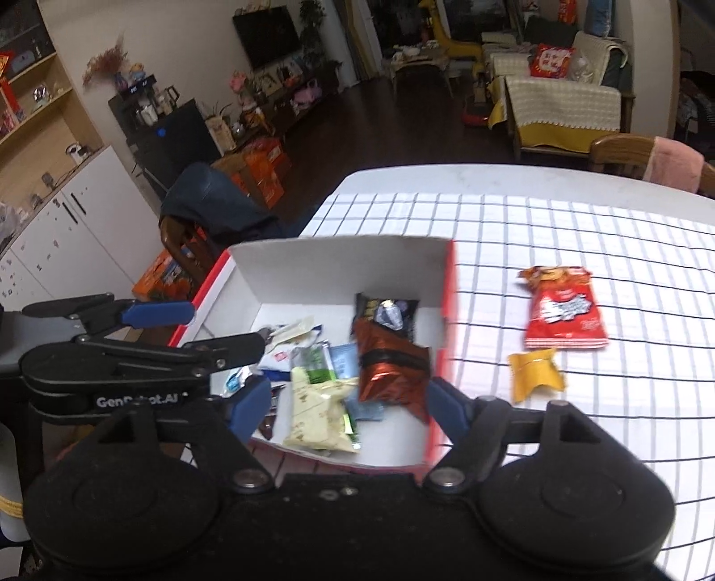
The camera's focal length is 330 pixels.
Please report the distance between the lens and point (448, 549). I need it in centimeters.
3.9 centimeters
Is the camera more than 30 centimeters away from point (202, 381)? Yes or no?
No
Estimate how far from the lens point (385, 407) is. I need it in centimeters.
33.1 centimeters
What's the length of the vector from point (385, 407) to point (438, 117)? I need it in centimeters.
284.5 centimeters
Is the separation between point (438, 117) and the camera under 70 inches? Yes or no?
No
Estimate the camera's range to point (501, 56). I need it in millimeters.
1826 millimeters
